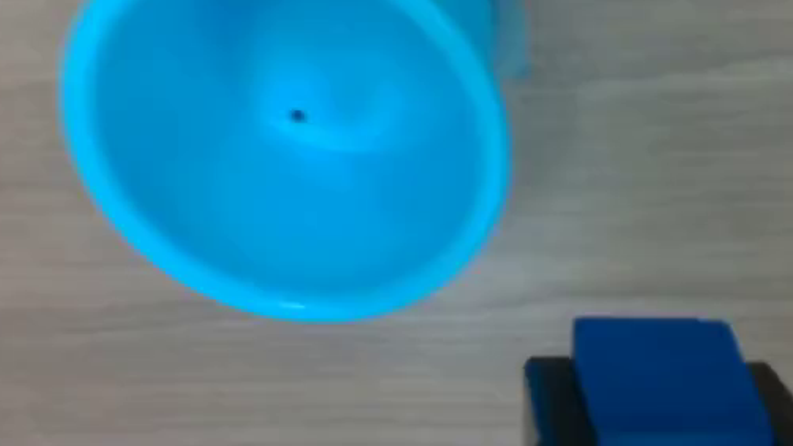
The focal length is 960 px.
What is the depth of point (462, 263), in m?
0.223
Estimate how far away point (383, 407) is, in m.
0.349
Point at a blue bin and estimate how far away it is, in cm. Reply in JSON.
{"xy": [286, 128], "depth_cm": 29.0}
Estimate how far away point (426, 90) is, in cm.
27.7
